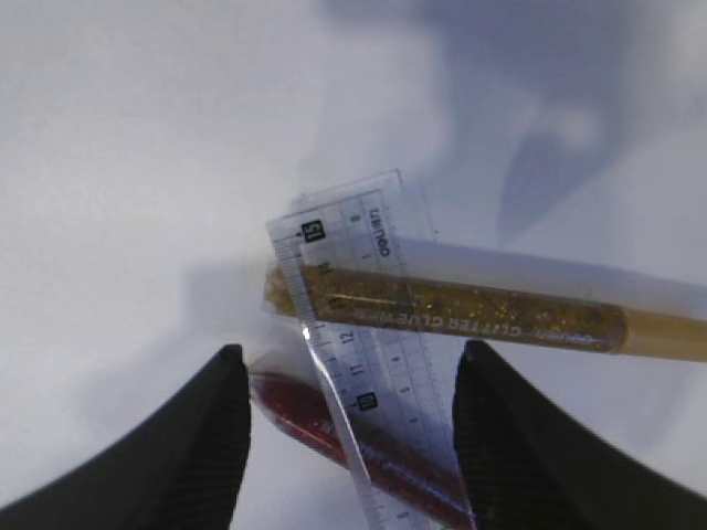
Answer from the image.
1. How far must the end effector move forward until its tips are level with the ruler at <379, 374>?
Roughly 2.9 centimetres
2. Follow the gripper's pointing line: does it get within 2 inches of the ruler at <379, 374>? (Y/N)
Y
